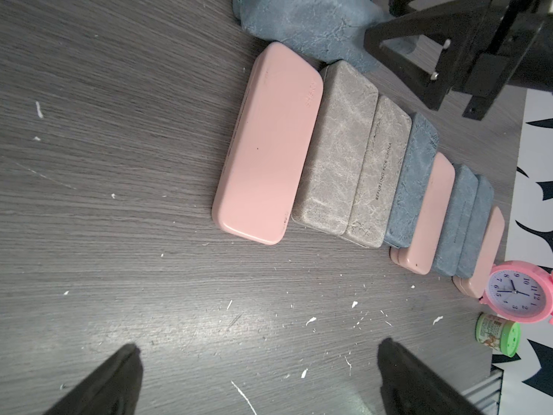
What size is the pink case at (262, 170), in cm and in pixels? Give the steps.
Actual size ≈ 15.6 cm
Edge pixels: (244, 237), (294, 52)
Size in the image = √((294 - 244)² + (237 - 52)²) = 192 px
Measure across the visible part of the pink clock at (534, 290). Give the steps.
Actual size ≈ 9.9 cm
Edge pixels: (527, 322), (540, 268)
Size in the image = √((540 - 527)² + (322 - 268)²) = 56 px
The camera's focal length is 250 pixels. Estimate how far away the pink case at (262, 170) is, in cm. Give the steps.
Depth = focal length × actual size / size in the image = 250 × 15.6 / 192 = 20.3 cm
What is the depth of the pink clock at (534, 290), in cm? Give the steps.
Depth = focal length × actual size / size in the image = 250 × 9.9 / 56 = 44.2 cm
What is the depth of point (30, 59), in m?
0.163
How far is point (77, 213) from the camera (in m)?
0.181
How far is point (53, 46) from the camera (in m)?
0.167
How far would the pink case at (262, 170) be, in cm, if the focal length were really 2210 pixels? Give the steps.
Depth = focal length × actual size / size in the image = 2210 × 15.6 / 192 = 179.6 cm
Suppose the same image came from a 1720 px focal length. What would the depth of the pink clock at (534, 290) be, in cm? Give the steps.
Depth = focal length × actual size / size in the image = 1720 × 9.9 / 56 = 304.1 cm
